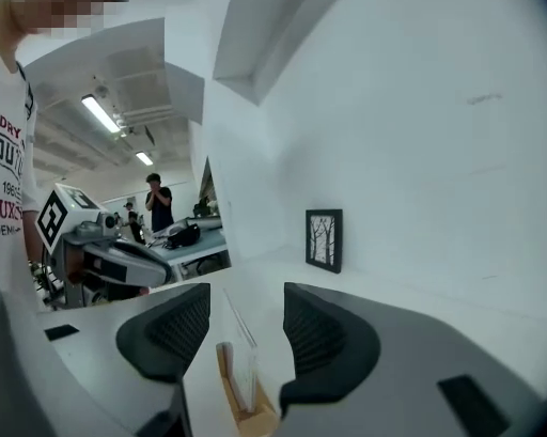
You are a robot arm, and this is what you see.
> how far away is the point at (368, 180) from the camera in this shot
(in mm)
292mm
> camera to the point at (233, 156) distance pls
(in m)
0.525m
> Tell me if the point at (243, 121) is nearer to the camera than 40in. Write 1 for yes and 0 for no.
1
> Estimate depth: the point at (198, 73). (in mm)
446mm
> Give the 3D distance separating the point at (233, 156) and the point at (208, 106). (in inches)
9.4in
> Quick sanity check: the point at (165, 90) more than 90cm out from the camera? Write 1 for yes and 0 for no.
1
